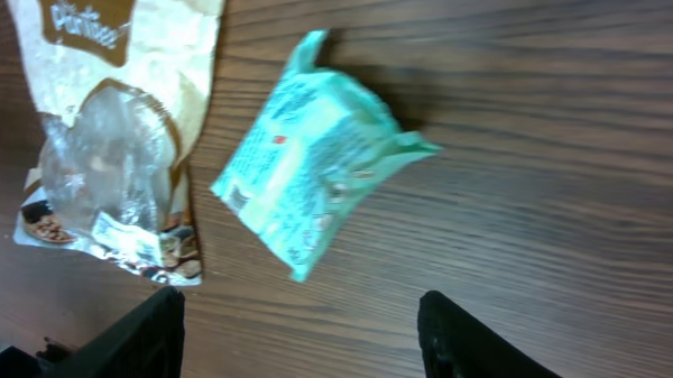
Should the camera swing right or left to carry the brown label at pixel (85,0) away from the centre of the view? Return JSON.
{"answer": "right"}

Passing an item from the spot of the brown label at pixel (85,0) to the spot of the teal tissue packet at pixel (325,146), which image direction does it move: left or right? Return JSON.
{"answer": "right"}

